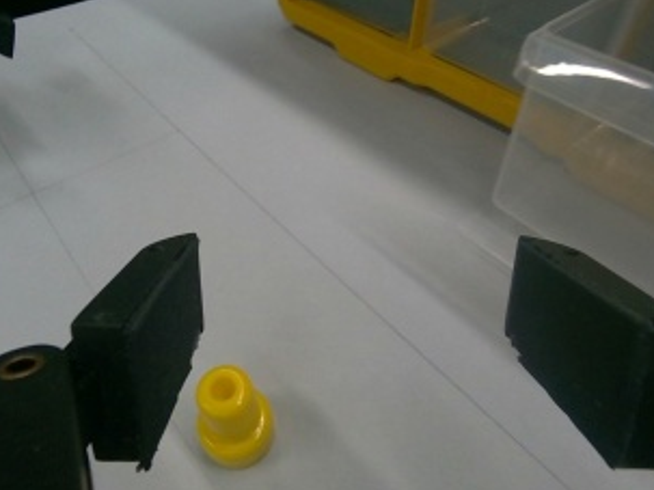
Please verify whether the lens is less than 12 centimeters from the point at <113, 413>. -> Yes
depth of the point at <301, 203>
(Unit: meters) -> 0.254
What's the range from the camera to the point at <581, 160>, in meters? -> 0.173
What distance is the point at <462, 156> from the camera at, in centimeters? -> 27.9
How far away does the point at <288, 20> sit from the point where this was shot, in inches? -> 15.9
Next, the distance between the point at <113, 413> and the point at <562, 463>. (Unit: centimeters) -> 15.9
